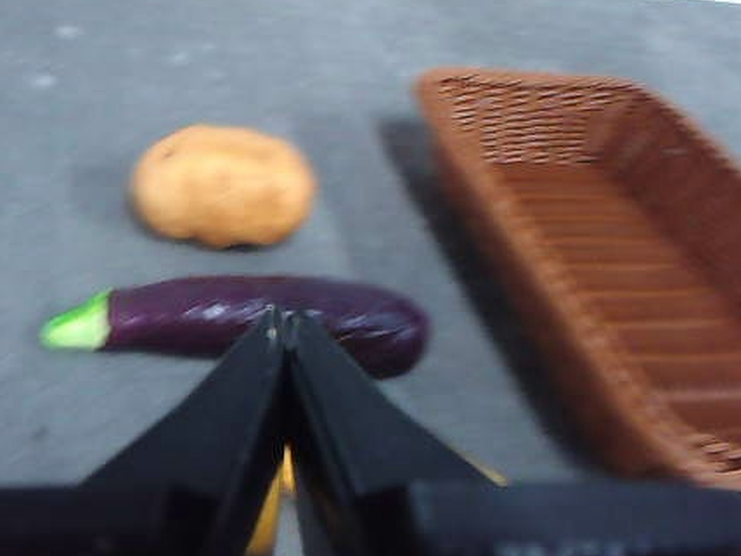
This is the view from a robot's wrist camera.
The lateral move that lines the hand up with the eggplant is 41 millimeters left.
Comparing the basket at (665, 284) with the rounded orange-brown potato, the fingertips are nearer to the rounded orange-brown potato.
The forward offset of the eggplant from the gripper's fingertips along the tool axis is 180 millimeters.
